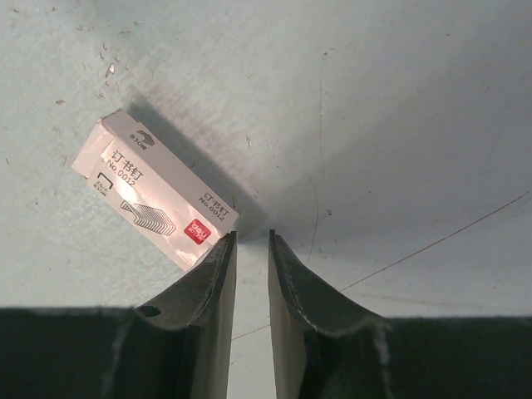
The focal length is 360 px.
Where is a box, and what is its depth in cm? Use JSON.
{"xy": [150, 187], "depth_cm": 13.4}
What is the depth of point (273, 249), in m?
0.121
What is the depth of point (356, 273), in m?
0.149
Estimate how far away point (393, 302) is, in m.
0.151
